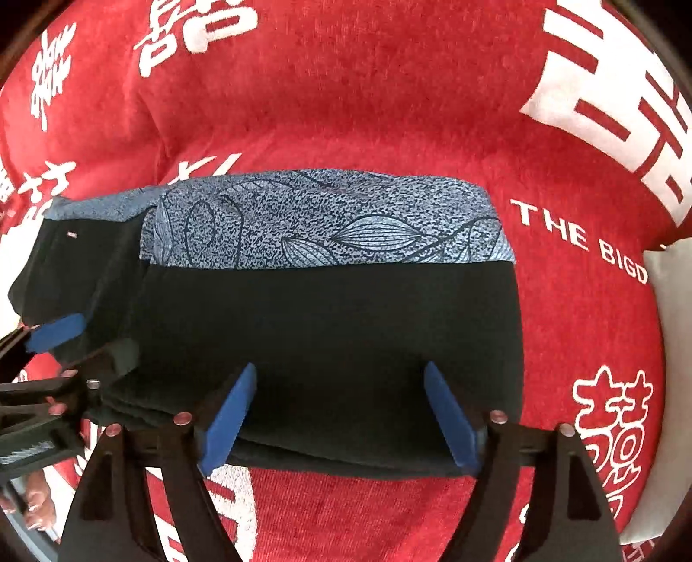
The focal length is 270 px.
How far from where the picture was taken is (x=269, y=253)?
15.7cm

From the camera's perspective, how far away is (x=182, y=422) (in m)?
0.07

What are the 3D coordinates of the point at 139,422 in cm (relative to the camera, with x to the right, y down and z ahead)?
(-13.5, 8.5, 12.6)

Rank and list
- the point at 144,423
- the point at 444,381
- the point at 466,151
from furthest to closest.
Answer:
the point at 466,151
the point at 144,423
the point at 444,381

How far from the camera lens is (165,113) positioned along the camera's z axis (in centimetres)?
19.1

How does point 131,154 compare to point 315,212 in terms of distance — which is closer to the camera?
point 315,212

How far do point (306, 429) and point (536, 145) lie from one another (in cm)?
28.0

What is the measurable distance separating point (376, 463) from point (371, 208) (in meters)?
0.14

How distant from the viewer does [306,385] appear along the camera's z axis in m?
0.13

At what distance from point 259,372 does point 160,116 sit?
29.2 centimetres

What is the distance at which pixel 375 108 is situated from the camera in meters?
0.18

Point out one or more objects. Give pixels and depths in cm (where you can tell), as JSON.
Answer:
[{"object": "pants", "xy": [329, 329], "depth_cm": 13.9}, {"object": "leaf-print band", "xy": [329, 225]}, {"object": "red cloth", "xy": [368, 108], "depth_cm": 18.4}]

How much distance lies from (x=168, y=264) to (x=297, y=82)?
178mm

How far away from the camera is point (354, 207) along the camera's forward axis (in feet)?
0.51

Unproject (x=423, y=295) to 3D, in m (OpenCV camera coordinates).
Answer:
(0.047, 0.000, 0.144)

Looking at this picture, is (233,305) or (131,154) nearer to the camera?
(233,305)

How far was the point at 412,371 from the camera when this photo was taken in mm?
125

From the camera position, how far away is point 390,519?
4.52 inches
